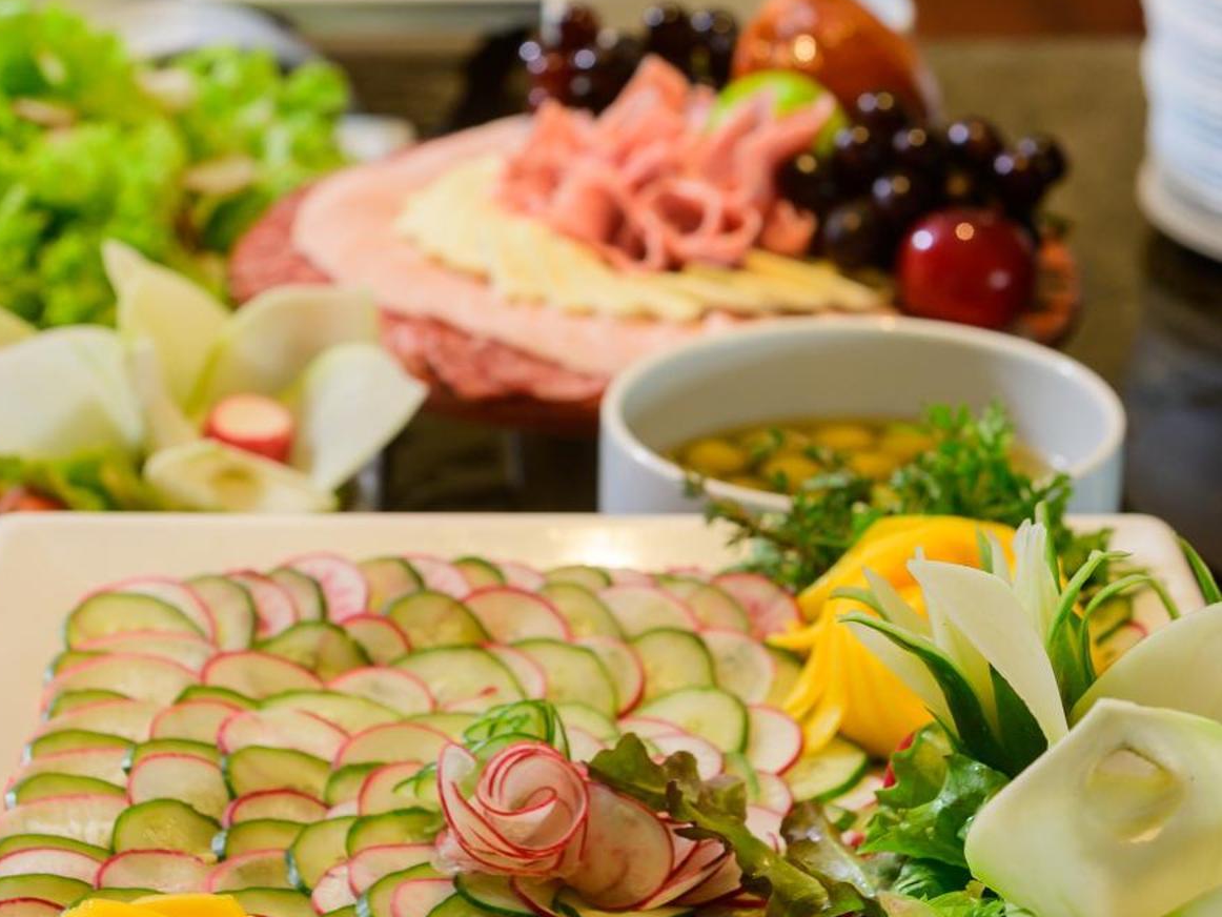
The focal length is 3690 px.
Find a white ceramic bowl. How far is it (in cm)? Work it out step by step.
Pixel: (851, 391)
Edge pixels: (603, 408), (1112, 391)
Apparent span = √((1112 - 603)² + (408 - 391)²) = 509 px
True span ≈ 16.6 cm
Depth = focal length · true span / apparent span = 3690 · 16.6 / 509 = 120.3 cm
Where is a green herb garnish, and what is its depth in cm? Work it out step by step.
Pixel: (908, 490)
Edge pixels: (739, 536), (1067, 477)
Apparent span = √((1067 - 739)² + (536 - 477)²) = 333 px
True span ≈ 9.8 cm
Depth = focal length · true span / apparent span = 3690 · 9.8 / 333 = 108.6 cm
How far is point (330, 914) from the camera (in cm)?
92.8
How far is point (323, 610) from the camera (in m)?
1.060
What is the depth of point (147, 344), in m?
1.198
